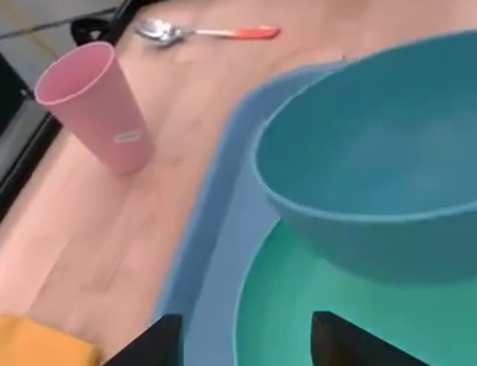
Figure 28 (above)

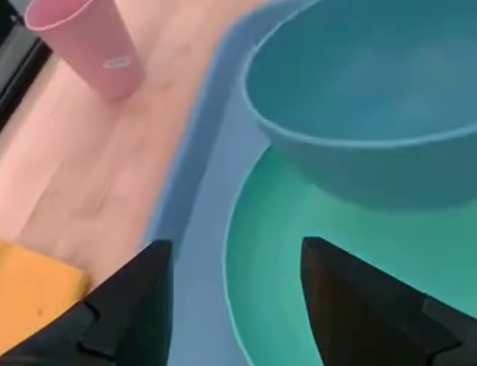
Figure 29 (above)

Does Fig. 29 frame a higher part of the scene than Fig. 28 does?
no
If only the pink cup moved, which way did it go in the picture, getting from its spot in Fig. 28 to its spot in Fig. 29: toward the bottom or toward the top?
toward the top
